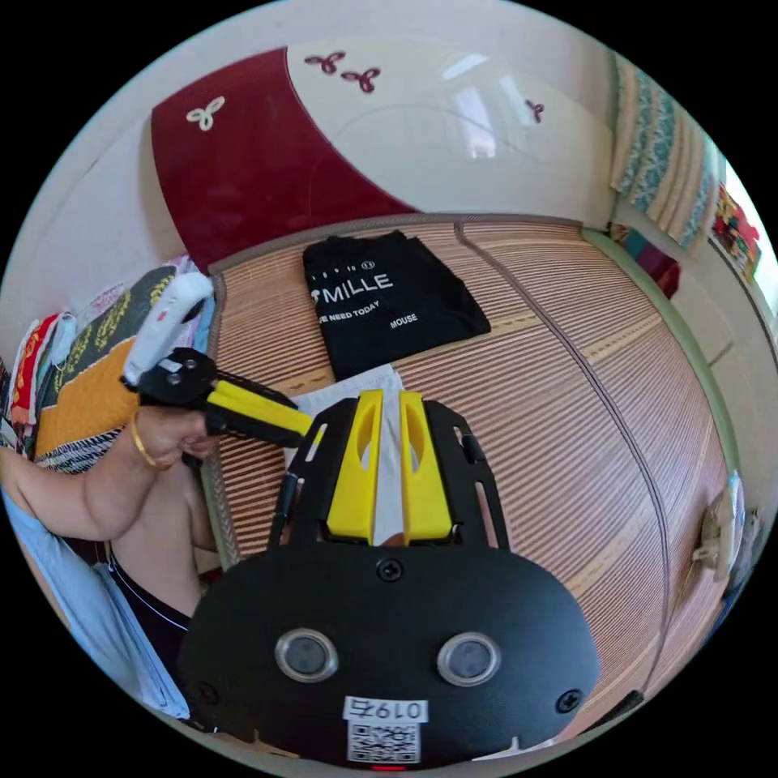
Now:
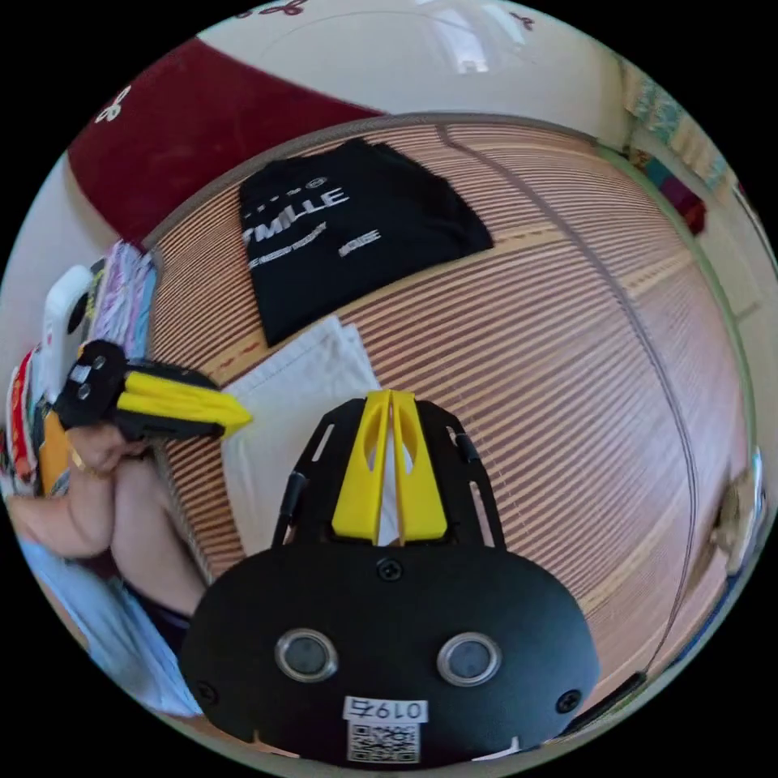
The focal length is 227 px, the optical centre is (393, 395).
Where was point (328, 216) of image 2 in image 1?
[379, 296]
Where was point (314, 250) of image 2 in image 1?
[370, 320]
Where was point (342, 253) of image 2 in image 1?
[392, 326]
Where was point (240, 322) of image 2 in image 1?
[309, 360]
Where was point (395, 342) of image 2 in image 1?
[425, 389]
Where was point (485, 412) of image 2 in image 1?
[483, 437]
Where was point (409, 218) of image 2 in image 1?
[436, 307]
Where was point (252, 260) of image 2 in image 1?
[322, 316]
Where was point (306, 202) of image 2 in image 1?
[362, 280]
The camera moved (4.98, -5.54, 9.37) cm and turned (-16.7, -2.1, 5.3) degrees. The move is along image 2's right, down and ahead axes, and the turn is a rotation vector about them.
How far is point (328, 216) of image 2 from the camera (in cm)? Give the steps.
Same point in image 1: (379, 296)
Lens distortion: too large to triangulate
Estimated depth ≈ 22.9 cm
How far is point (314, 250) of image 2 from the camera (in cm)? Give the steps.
Same point in image 1: (370, 320)
Lens distortion: too large to triangulate
Estimated depth ≈ 22.1 cm
